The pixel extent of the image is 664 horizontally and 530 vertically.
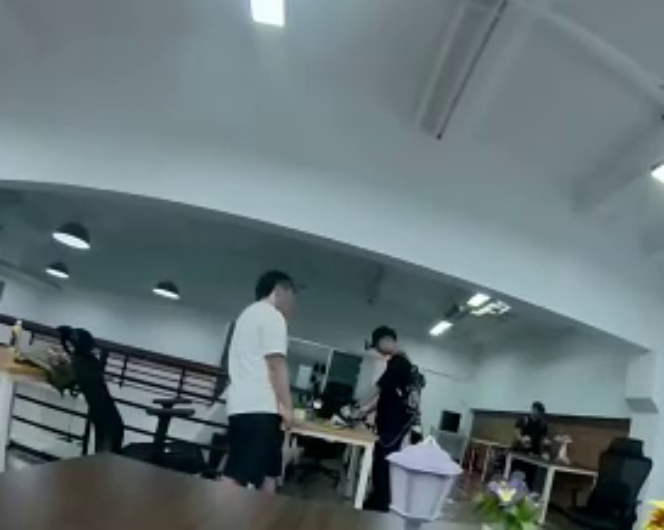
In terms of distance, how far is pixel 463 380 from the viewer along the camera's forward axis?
484.8 cm

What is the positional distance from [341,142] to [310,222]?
781 millimetres

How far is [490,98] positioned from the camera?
110.52 inches

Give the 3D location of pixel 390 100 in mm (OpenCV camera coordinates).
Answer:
(452, -1494, 3403)

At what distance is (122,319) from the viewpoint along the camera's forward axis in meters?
5.234

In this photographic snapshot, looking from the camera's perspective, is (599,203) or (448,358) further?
(448,358)

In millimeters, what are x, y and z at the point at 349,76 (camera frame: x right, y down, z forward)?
(77, -1668, 3370)

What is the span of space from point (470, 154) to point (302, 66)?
1.661 m

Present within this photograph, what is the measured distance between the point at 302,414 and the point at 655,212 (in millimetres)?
3667

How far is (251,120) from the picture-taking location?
11.357 feet

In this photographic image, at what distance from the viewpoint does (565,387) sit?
3.859 metres

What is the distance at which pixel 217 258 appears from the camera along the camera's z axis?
5.478 metres

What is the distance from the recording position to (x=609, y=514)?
1.852 m

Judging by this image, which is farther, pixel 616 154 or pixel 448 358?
pixel 448 358

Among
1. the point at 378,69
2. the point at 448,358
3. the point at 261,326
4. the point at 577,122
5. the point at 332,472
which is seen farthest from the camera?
the point at 448,358

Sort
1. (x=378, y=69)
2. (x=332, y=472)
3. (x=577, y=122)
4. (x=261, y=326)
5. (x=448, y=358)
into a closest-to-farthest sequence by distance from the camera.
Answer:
1. (x=261, y=326)
2. (x=577, y=122)
3. (x=378, y=69)
4. (x=332, y=472)
5. (x=448, y=358)

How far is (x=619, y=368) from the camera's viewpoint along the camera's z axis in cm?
306.4

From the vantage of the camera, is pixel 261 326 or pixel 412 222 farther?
pixel 412 222

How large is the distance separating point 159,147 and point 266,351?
2399 mm

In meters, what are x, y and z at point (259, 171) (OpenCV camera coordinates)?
(-0.617, -0.788, 3.338)

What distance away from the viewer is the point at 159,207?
3532mm

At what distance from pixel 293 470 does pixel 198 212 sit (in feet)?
8.918

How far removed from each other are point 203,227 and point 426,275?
3545 millimetres
